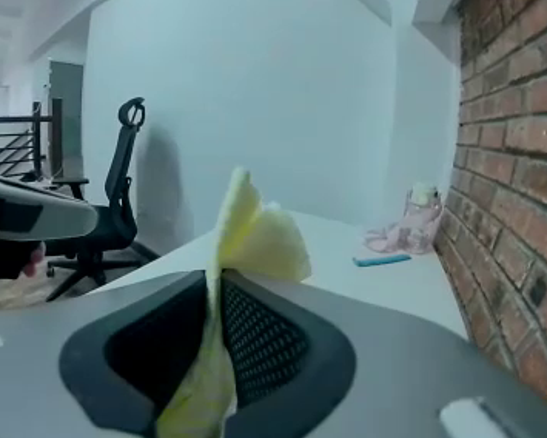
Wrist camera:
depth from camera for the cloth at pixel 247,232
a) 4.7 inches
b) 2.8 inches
a)
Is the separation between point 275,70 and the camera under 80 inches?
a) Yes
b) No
a)
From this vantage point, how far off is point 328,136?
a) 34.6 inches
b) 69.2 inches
a)
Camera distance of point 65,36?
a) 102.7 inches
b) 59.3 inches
b)
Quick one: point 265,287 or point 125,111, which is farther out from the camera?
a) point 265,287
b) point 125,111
b)
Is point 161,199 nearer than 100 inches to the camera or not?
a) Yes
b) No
a)
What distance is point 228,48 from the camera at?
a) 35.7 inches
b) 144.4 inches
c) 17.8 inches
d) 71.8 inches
a)
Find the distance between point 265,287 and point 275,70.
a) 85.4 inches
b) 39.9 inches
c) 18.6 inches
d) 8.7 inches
b)
